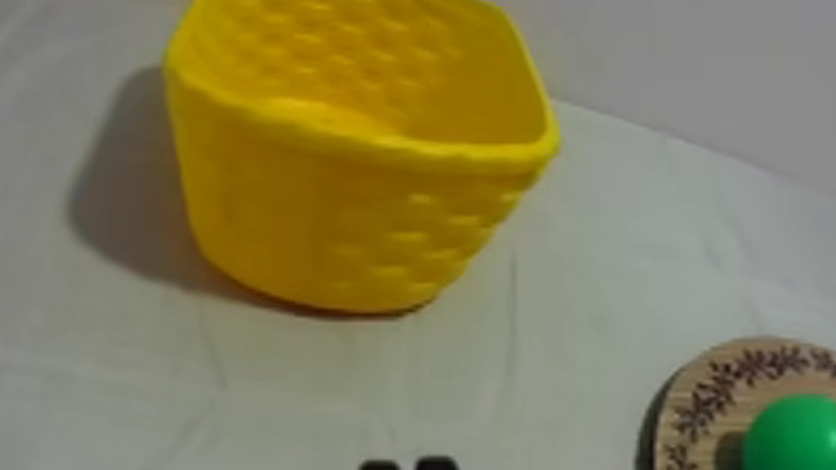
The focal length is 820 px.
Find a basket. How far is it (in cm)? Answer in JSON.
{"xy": [363, 30], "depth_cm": 51.9}
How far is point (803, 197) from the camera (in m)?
0.752
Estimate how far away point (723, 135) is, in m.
0.732
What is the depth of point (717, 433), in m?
0.418
